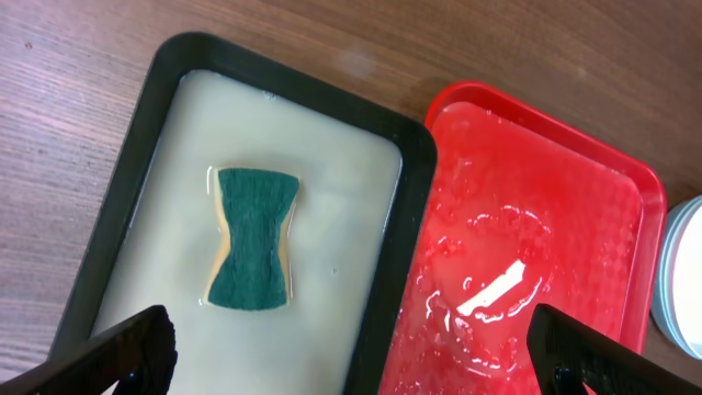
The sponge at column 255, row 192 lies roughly 0.142 m from the fingertips.
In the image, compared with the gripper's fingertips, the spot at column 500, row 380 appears lower.
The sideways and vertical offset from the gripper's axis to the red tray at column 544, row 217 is 0.182 m right and 0.091 m down.
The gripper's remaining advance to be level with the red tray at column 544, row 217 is 0.221 m.
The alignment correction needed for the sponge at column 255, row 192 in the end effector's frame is 0.059 m left and 0.021 m down.
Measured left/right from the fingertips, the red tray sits 0.182 m right.
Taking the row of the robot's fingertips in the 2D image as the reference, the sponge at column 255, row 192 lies above it.
